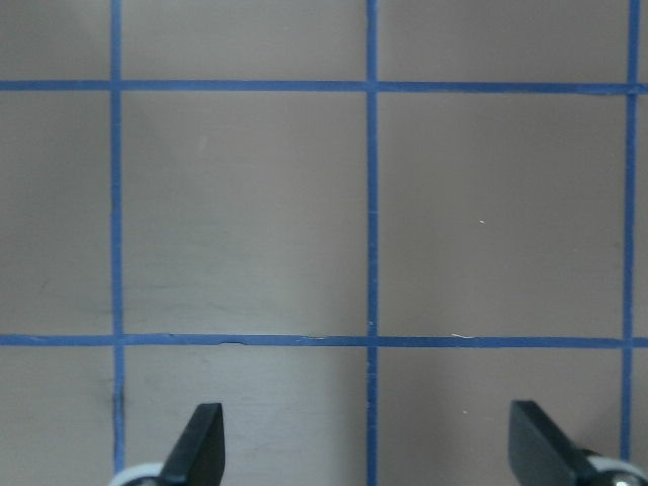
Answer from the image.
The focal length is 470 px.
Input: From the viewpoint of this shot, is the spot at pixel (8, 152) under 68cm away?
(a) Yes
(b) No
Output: (a) Yes
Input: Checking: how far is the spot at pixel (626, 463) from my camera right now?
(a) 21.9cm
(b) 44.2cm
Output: (b) 44.2cm
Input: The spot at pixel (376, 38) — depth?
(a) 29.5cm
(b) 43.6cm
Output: (b) 43.6cm
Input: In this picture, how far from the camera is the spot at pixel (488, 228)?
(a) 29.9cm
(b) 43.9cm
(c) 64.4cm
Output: (b) 43.9cm
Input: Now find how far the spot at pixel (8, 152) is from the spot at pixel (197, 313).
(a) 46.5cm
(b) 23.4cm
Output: (b) 23.4cm
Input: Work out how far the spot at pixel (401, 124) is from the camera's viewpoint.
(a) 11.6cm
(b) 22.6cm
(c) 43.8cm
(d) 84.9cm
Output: (c) 43.8cm
